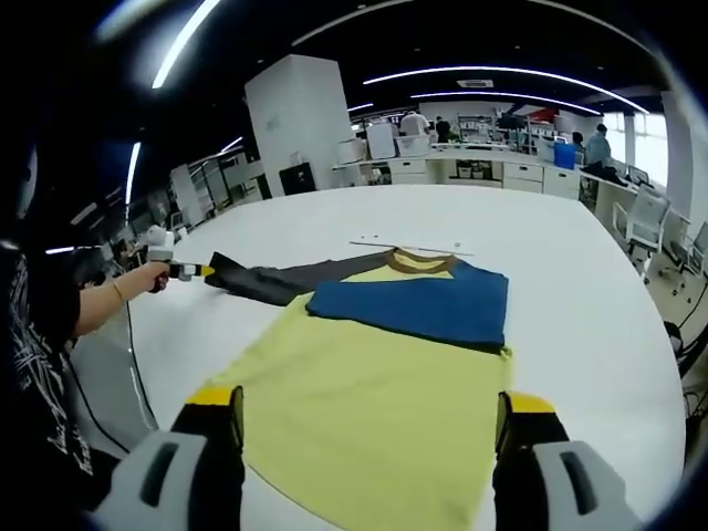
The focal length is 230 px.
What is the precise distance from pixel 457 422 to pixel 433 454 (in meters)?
0.04

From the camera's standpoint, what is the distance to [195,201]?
13.852 feet

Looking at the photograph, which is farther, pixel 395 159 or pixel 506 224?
pixel 395 159

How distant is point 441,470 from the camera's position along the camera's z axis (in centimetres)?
14.9

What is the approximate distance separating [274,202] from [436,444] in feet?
4.80

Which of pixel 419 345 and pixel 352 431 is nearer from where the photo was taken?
pixel 352 431

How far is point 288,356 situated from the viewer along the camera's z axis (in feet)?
0.97

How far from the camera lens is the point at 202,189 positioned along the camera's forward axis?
4.31 meters

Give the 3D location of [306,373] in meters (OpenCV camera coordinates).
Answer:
(-0.073, 0.114, 0.270)

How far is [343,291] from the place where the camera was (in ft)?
1.28

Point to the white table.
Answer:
(575,288)

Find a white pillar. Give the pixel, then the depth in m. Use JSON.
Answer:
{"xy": [299, 122], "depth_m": 2.241}

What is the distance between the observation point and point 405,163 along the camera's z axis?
6.692ft

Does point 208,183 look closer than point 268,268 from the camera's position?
No

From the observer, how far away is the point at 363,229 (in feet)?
2.05

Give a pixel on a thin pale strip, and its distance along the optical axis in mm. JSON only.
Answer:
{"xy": [429, 248], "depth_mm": 478}

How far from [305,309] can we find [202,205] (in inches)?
230.18

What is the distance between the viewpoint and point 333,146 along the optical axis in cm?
264.2

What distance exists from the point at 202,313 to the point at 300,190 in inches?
94.82

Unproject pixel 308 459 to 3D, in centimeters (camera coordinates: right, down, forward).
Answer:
(-5.7, 17.6, 17.7)
